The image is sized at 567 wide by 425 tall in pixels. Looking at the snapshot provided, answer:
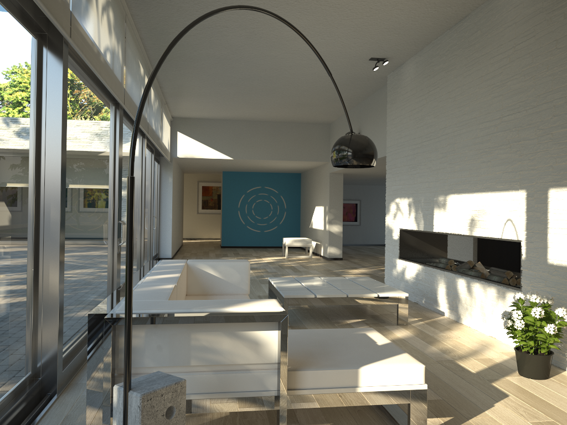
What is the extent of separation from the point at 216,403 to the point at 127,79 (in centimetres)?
373

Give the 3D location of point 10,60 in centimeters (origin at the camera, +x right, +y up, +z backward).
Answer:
(-136, 73, -244)

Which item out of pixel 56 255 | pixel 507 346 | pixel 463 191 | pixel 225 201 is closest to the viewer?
pixel 56 255

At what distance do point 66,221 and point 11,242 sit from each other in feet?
2.11

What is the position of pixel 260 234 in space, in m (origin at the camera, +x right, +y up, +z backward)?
(-0.66, -0.81, -14.19)

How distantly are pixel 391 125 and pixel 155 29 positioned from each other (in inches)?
132

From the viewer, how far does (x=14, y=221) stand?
8.29ft

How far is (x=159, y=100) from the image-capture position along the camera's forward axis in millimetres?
8021

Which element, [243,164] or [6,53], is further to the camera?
[243,164]

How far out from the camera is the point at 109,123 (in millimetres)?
4442

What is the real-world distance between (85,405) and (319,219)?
9.40 m

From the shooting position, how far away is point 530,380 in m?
3.23

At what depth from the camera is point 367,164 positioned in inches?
113

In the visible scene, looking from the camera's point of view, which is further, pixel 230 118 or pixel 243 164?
pixel 243 164

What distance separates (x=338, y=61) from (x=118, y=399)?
549 centimetres

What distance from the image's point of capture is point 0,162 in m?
2.34

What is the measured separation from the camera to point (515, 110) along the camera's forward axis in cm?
405

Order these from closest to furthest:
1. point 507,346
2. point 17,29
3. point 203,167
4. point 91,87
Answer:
point 17,29 → point 91,87 → point 507,346 → point 203,167

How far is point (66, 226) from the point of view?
3.14 m

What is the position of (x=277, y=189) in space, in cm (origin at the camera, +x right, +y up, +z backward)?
(-17, 48, -1427)

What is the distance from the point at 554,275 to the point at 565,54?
1.59 metres

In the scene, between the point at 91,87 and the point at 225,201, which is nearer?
the point at 91,87

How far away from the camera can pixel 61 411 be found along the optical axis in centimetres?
263
